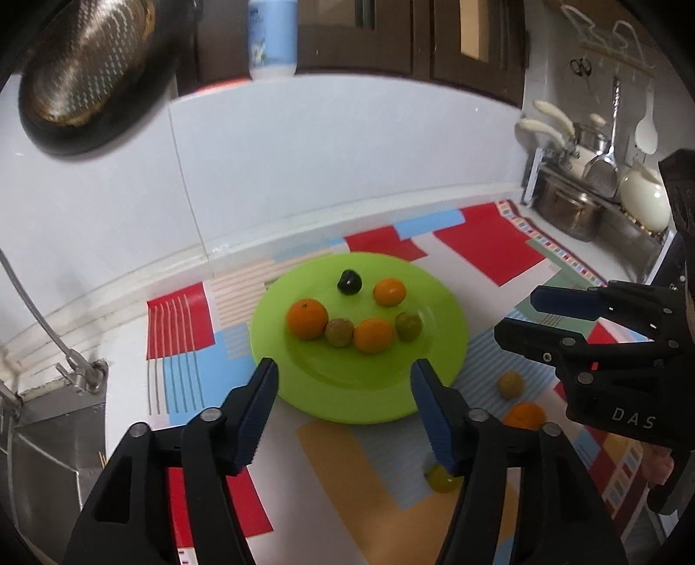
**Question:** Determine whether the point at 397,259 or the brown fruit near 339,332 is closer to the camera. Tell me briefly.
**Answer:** The brown fruit near 339,332, by the look of it.

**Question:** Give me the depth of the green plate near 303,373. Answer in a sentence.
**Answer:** That's 22.6 cm.

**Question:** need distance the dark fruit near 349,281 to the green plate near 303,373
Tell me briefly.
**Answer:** Roughly 11.6 cm in a straight line.

